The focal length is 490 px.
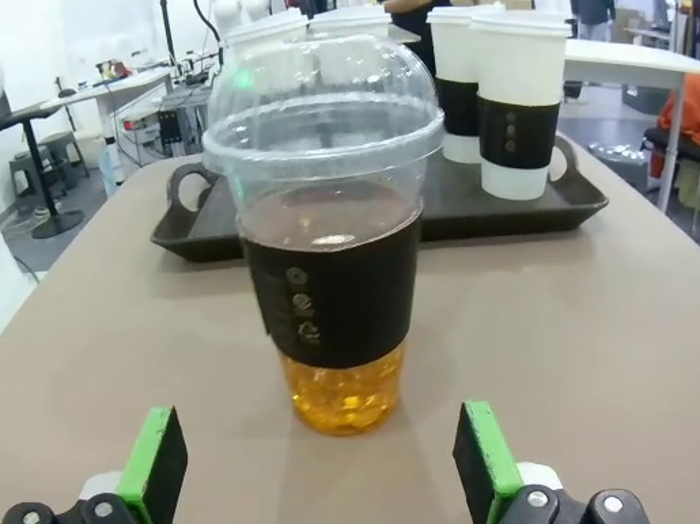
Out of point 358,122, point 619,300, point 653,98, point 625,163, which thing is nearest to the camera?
point 358,122

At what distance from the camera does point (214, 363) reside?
28.8cm

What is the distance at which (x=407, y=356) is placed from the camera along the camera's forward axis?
282 mm

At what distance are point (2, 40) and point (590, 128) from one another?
448.7 cm

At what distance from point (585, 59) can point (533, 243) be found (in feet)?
4.68

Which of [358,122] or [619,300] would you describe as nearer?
[358,122]

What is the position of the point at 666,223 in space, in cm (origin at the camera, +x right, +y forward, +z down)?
(29.5, 39.1, -3.8)

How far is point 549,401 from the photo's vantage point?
23.9 cm

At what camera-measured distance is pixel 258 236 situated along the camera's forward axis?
0.17 meters

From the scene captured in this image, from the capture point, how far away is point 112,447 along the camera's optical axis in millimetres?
230

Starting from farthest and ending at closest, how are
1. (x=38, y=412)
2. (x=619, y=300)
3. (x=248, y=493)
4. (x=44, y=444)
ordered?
(x=619, y=300), (x=38, y=412), (x=44, y=444), (x=248, y=493)

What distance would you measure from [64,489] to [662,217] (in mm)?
511

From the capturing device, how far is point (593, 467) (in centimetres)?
19.9

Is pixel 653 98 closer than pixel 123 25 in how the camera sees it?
No

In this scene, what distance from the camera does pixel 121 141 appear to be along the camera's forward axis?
7.566 feet

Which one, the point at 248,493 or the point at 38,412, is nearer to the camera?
the point at 248,493

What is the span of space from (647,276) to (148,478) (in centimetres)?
35.7

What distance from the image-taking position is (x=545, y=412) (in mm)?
233

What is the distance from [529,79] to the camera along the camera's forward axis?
36.8cm

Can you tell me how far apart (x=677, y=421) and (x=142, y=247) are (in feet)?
1.44

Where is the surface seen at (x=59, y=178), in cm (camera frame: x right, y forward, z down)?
(-218.4, 322.6, -64.8)

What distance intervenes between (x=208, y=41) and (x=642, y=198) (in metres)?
2.29

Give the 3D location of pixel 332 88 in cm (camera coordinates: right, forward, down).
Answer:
(-0.5, 14.9, -5.5)
